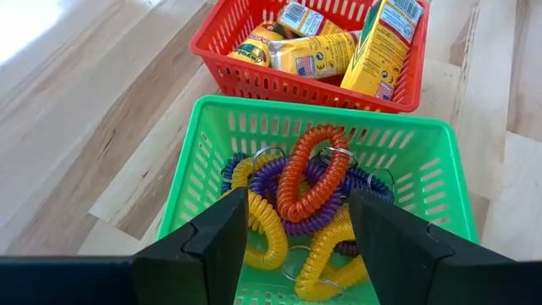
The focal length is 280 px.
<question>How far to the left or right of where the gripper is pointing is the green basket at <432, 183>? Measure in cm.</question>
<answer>right 8.5</answer>
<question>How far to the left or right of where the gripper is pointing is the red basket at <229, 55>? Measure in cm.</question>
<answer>left 4.2</answer>
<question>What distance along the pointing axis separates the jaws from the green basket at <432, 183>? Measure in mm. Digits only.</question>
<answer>52</answer>
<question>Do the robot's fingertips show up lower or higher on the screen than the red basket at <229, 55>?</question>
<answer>lower</answer>
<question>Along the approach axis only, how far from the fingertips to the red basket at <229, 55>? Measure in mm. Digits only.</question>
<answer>114</answer>
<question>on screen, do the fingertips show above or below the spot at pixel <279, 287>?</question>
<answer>above</answer>
